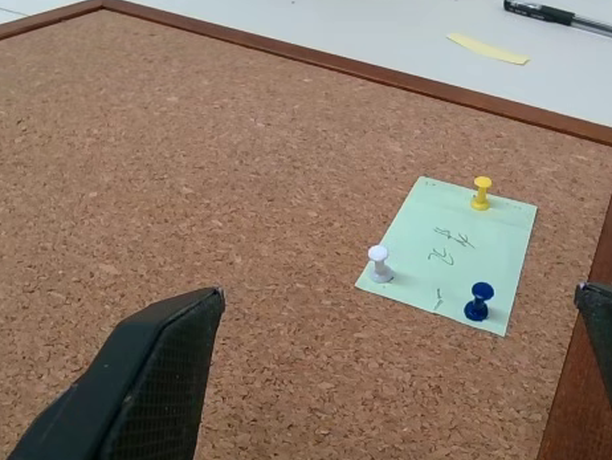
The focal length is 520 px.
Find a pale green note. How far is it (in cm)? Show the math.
Position in the image: (448, 245)
Opposite edges: (384, 235), (521, 271)
Size in the image = √((521 - 384)² + (271 - 235)²) = 142 px
Actual size ≈ 5.0 cm
Distance = focal length × actual size / size in the image = 520 × 5.0 / 142 = 18.3 cm
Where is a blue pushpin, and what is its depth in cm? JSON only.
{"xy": [482, 292], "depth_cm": 15.8}
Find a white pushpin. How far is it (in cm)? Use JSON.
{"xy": [383, 275], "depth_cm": 17.6}
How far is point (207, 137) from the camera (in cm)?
24.0
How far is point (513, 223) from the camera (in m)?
0.203
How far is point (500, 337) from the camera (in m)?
0.160
